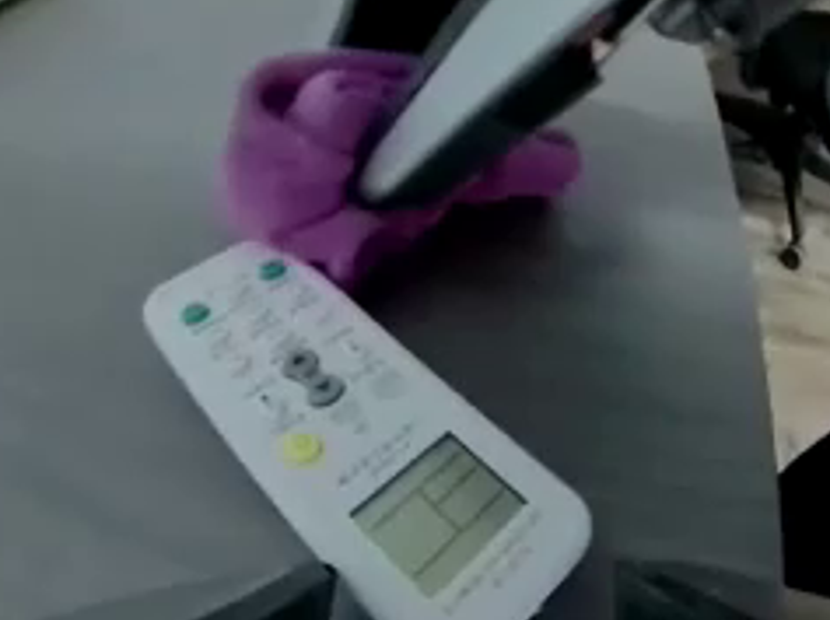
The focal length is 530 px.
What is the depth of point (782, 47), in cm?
101.2
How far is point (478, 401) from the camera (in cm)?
14.7
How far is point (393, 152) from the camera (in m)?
0.134
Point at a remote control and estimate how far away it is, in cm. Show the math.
Location: (365, 450)
Endpoints: (285, 521), (422, 362)
Size in the image = sqrt((422 - 285)^2 + (521 - 362)^2) = 210 px
Physical size: about 4.9 cm
Distance from the camera = focal length * physical size / size in the image = 530 * 4.9 / 210 = 12.4 cm
